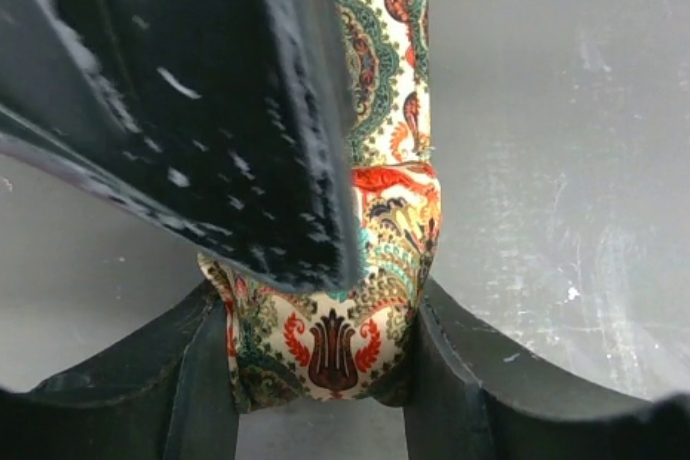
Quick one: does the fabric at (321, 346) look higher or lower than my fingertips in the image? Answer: Lower
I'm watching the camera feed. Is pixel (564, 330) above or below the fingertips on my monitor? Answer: Below
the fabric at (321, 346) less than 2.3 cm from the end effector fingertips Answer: No
